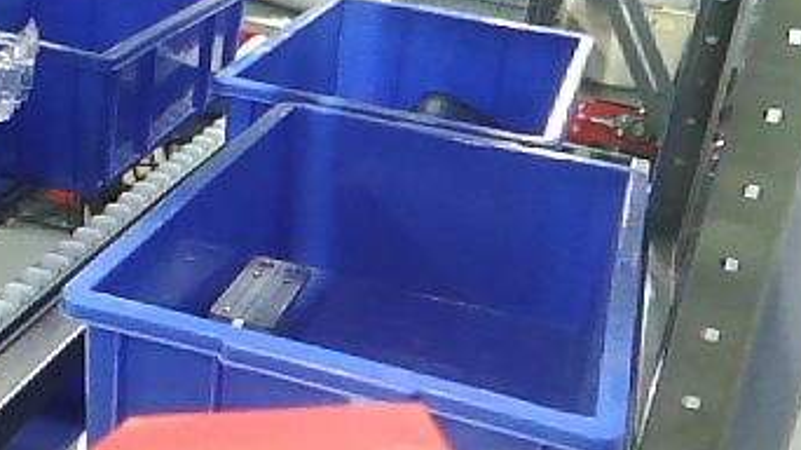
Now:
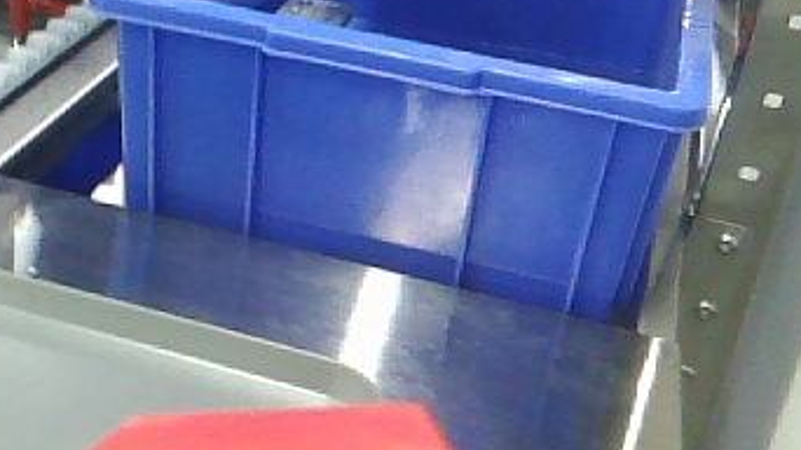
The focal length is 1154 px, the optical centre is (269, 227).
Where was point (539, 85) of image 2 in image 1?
[471, 407]
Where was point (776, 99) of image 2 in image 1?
[693, 403]
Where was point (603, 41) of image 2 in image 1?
[543, 302]
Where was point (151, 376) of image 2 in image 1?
out of view
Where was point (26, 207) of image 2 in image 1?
out of view
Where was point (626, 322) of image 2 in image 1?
out of view
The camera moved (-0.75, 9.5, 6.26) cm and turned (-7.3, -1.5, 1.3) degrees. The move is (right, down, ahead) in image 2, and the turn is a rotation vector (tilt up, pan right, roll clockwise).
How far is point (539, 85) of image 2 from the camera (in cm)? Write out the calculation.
Same point in image 1: (471, 407)
Lens distortion: small
Corrected for the turn = (471, 407) rotated by (7.3, 1.5, -1.3) degrees = (502, 254)
Parallax in y = 254 - 85 = 169 px
Pixels from centre = 254 - 227 = 27 px
Depth = (focal length * move down - pixels from centre * move ahead) / parallax = (1154 * 9.5 - 27 * 6.26) / 169 = (10963 - 169.02) / 169 = 10793.98 / 169 = 63.9 cm
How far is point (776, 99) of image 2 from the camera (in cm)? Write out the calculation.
Same point in image 1: (693, 403)
Lens distortion: small
Corrected for the turn = (693, 403) rotated by (7.3, 1.5, -1.3) degrees = (725, 246)
Parallax in y = 246 - 99 = 147 px
Pixels from centre = 246 - 227 = 19 px
Depth = (focal length * move down - pixels from centre * move ahead) / parallax = (1154 * 9.5 - 19 * 6.26) / 147 = (10963 - 118.94) / 147 = 10844.06 / 147 = 73.8 cm
